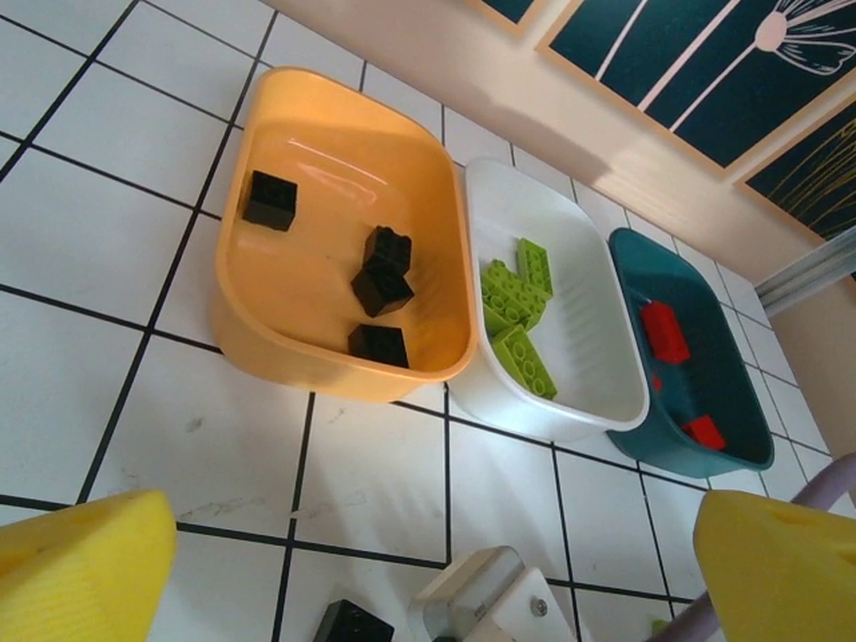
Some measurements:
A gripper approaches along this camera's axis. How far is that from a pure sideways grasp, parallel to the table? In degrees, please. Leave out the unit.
44
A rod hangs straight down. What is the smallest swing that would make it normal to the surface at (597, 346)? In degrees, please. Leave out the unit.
84
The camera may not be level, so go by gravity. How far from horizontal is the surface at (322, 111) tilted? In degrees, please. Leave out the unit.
83
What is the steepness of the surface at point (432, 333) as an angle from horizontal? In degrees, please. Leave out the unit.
82
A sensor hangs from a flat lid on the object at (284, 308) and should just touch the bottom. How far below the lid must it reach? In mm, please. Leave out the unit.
62
